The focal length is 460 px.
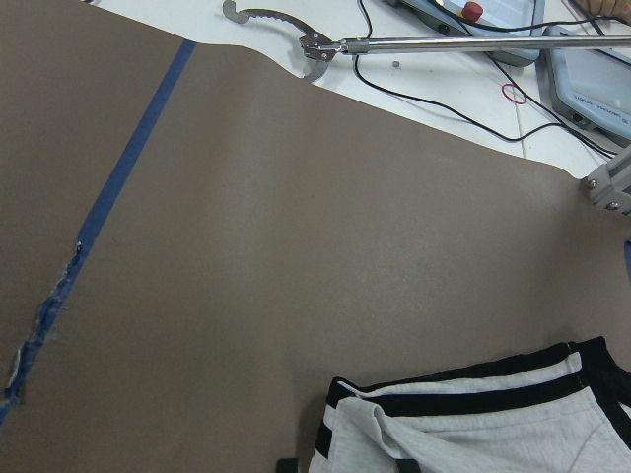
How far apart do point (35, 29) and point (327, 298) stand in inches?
11.06

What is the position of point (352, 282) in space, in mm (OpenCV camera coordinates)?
(23, 28, 293)

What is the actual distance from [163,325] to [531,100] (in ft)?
2.127

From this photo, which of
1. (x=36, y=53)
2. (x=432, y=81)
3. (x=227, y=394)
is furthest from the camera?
(x=432, y=81)

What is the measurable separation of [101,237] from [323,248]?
13.3 centimetres

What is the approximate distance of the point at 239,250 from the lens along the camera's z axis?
11.02 inches

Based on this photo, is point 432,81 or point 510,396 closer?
point 510,396

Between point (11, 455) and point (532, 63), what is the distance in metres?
0.824

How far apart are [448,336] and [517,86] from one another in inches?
21.28

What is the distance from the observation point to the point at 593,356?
1.037 ft

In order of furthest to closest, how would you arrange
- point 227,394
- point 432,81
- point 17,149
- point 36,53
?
1. point 432,81
2. point 36,53
3. point 17,149
4. point 227,394

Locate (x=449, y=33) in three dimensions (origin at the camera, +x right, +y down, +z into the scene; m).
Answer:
(0.200, -0.308, 0.688)

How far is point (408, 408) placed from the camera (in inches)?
10.22

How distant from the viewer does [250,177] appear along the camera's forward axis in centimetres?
31.2

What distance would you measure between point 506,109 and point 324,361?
53.4cm

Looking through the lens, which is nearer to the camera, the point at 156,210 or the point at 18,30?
the point at 156,210

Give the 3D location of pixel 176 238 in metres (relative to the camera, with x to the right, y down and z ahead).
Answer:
(-0.082, 0.000, 0.272)

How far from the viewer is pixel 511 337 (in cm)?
30.8

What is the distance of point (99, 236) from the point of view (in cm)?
25.8

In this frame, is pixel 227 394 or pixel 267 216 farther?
pixel 267 216

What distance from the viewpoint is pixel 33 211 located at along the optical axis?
0.254 m

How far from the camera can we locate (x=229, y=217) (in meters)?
0.290

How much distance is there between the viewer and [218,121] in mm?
329
